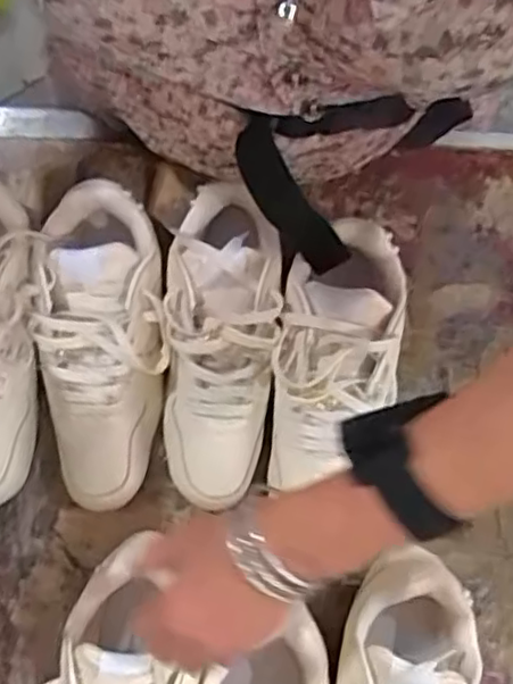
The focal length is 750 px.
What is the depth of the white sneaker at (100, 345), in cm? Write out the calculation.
Opposite edges: (88, 180), (113, 510)
Real span across the view ~ 26.8 cm
Span in the image = sqrt((113 - 88)**2 + (510 - 180)**2) = 331 px
Depth = focal length * real span / span in the image = 750 * 26.8 / 331 = 60.7 cm
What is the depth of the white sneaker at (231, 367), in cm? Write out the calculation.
Opposite edges: (223, 181), (223, 509)
Real span across the view ~ 25.8 cm
Span in the image = 509 - 181 = 328 px
Depth = focal length * real span / span in the image = 750 * 25.8 / 328 = 59.0 cm
